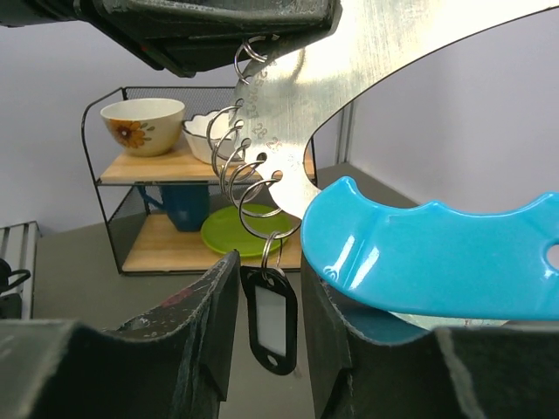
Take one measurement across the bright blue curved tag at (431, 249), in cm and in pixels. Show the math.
Physical size ≈ 2.6 cm
Edge pixels: (426, 314), (435, 202)
Apparent size = √((435 - 426)² + (314 - 202)²) = 112 px
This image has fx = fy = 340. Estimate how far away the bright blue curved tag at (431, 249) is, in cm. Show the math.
Distance from the camera = focal length · physical size / apparent size = 340 · 2.6 / 112 = 7.9 cm
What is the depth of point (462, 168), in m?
0.65
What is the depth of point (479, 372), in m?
0.03
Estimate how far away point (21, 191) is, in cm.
61.3
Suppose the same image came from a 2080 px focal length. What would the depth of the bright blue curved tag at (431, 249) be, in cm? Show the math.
Distance from the camera = focal length · physical size / apparent size = 2080 · 2.6 / 112 = 48.3 cm
